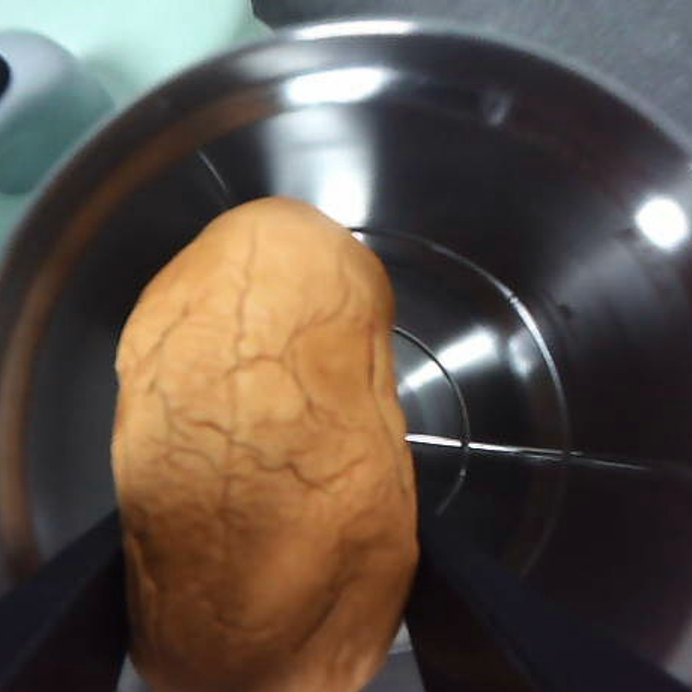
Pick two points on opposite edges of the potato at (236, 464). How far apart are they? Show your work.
Physical size ≈ 4.6 cm
Edges: (114, 476), (409, 448)
Apparent size = √((409 - 114)² + (476 - 448)²) = 296 px
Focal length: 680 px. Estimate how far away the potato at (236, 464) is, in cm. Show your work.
Depth = focal length × physical size / apparent size = 680 × 4.6 / 296 = 10.6 cm
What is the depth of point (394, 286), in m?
0.184
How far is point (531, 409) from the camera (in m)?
0.175
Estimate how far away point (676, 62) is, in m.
0.281
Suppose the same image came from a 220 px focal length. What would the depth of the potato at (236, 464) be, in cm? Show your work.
Depth = focal length × physical size / apparent size = 220 × 4.6 / 296 = 3.4 cm
